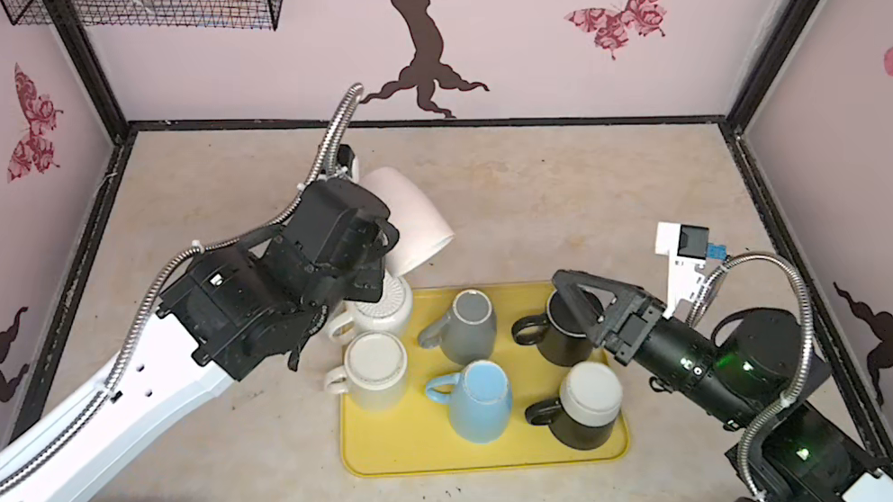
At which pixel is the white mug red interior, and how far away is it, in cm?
(373, 363), 85.1 cm
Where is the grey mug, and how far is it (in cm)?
(464, 336), 88.0 cm
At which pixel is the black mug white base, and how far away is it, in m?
(587, 407), 0.789 m
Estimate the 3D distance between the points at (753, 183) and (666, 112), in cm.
20.2
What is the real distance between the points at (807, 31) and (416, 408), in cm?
88.5
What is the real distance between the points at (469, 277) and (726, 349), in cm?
50.8
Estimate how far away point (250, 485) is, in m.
0.833
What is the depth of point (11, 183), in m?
0.944
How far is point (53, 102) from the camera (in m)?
1.053
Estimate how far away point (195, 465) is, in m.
0.850
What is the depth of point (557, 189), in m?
1.143
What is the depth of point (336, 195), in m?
0.488
